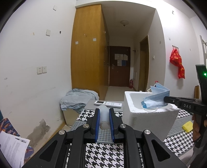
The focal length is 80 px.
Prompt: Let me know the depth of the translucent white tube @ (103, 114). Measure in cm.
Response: The depth is 11.6cm.

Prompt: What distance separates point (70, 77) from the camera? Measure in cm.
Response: 151.4cm or so.

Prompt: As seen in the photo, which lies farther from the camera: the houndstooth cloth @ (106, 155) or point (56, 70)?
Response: point (56, 70)

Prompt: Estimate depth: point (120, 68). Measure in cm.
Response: Looks like 379.5cm.

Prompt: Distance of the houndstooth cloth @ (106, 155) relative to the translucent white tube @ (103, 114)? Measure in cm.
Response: That's roughly 20.0cm.

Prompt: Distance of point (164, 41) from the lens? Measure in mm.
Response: It's roughly 985mm from the lens.

